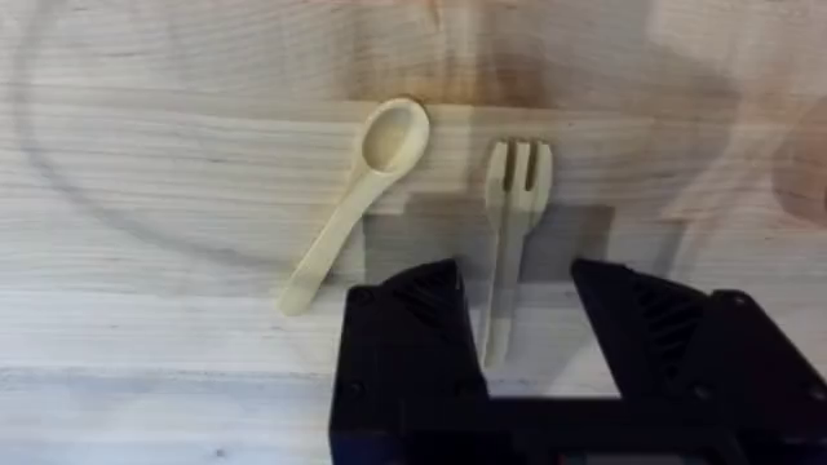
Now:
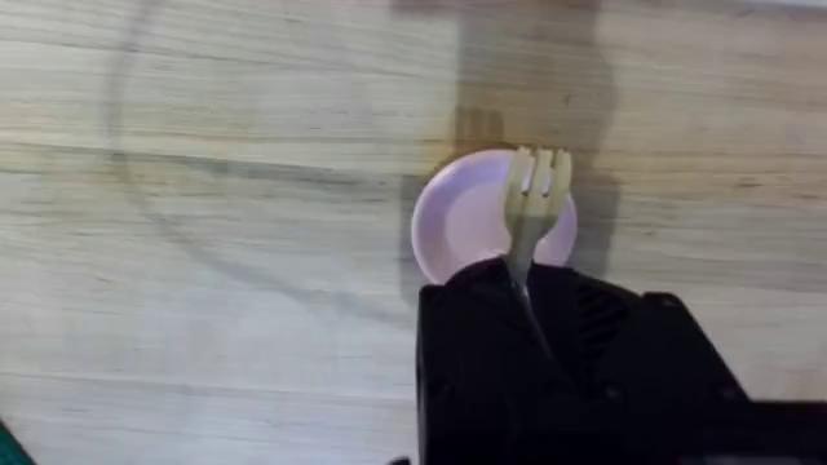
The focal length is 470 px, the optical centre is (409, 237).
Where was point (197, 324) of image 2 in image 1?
out of view
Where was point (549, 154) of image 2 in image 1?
moved
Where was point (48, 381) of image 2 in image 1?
out of view
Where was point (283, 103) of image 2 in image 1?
out of view
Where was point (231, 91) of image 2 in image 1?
out of view
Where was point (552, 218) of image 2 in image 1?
moved
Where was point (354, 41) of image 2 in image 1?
out of view
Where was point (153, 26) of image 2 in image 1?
out of view
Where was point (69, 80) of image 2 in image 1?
out of view
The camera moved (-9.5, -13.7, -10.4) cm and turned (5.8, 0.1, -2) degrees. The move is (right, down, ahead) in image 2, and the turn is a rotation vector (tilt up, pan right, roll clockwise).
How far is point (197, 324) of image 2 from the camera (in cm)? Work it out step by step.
Same point in image 1: out of view, so can't triangulate
Estimated depth ≈ 26.0 cm
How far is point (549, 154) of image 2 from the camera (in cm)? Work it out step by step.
Same point in image 1: it moved, so can't triangulate
Estimated depth ≈ 19.6 cm
